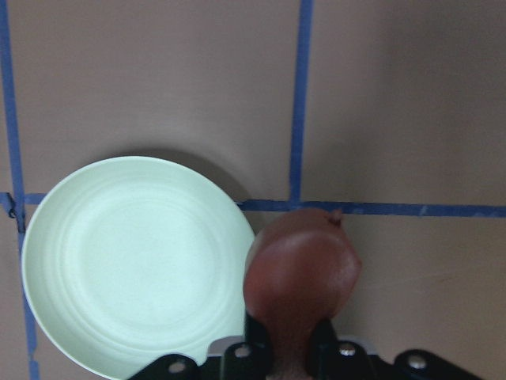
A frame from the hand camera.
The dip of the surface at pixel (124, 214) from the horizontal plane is 2 degrees.
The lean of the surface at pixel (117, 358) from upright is 52 degrees.
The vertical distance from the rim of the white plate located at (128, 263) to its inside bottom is 1.9 centimeters.
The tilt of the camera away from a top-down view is 10 degrees.
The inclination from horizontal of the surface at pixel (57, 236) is 31 degrees.
